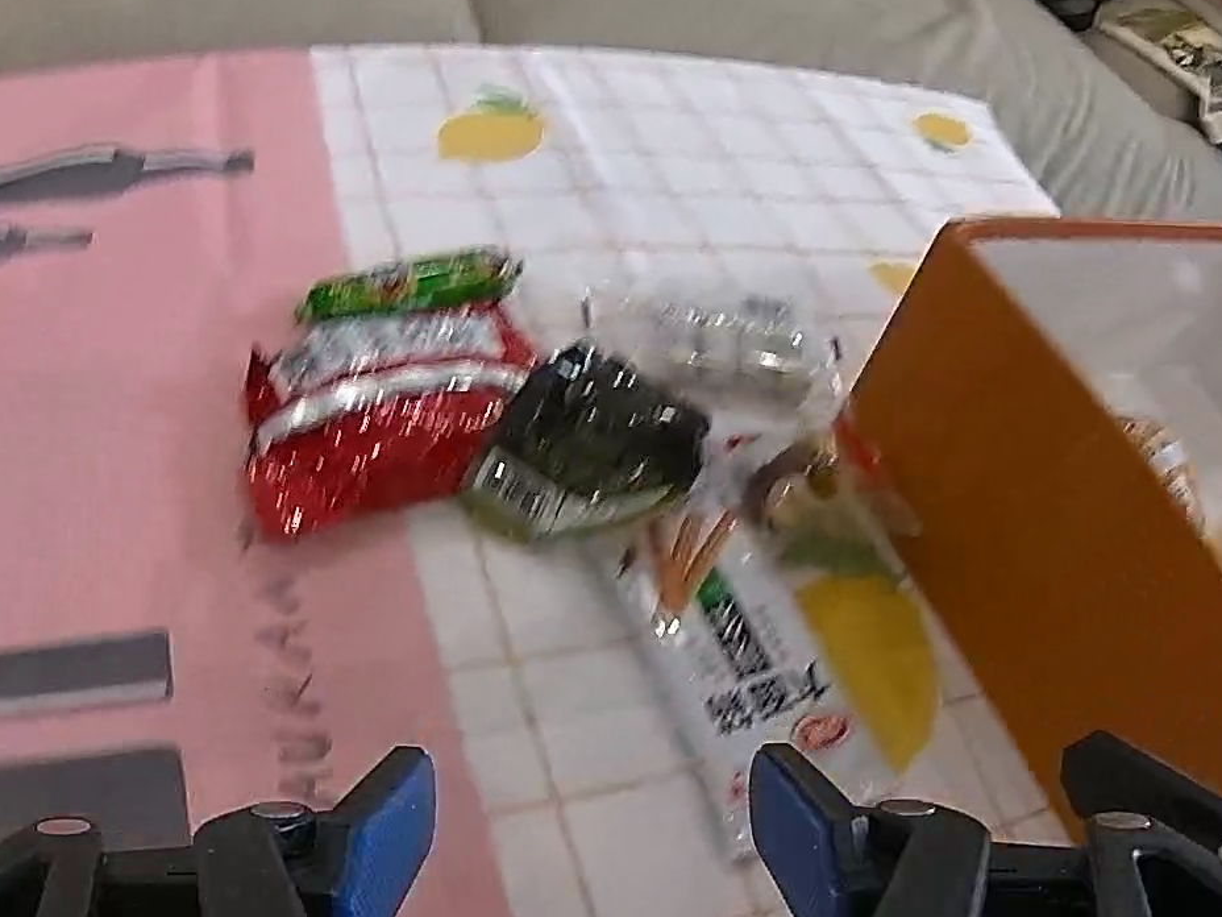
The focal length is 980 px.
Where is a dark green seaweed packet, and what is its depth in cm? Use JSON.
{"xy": [589, 452], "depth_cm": 34.2}
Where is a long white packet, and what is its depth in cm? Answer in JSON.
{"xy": [742, 668], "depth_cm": 31.4}
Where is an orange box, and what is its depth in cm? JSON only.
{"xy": [1072, 550], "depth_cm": 29.0}
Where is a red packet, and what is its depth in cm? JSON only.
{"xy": [378, 430], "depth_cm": 32.2}
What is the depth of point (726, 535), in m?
0.345
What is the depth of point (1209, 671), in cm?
24.8
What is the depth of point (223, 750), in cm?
26.9
